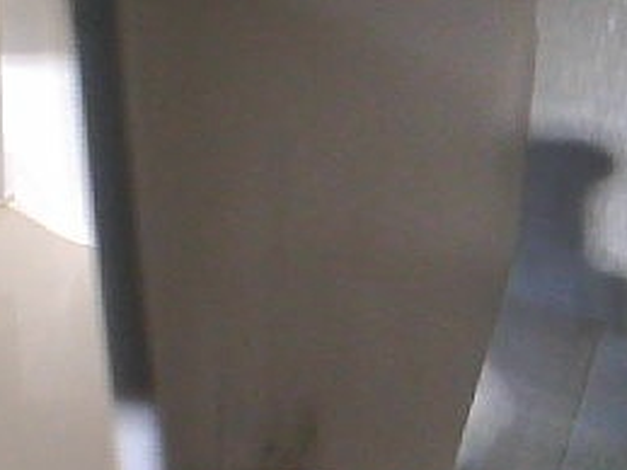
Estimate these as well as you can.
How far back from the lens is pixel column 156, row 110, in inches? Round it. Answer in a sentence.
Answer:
Pixel column 156, row 110 is at a depth of 3 inches.
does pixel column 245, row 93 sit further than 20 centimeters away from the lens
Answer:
No.
